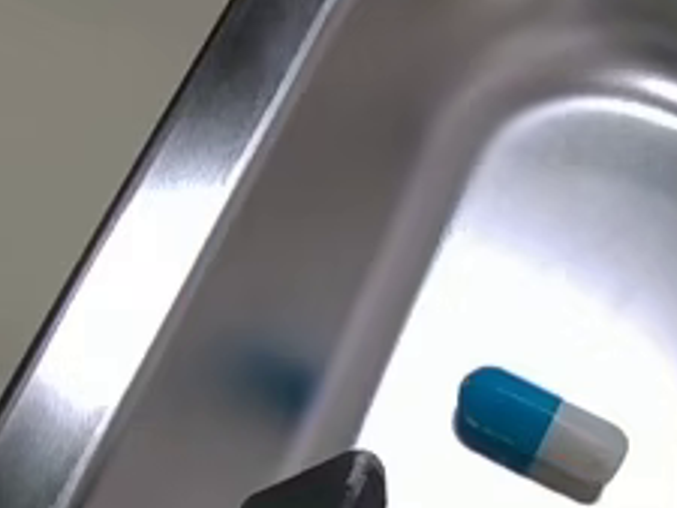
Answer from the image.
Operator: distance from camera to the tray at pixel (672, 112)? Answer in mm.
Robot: 152 mm
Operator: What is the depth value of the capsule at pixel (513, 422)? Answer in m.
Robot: 0.135 m
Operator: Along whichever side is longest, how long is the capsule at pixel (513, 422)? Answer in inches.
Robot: 0.8 in
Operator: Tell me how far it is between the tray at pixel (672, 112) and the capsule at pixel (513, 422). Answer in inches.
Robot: 1.9 in
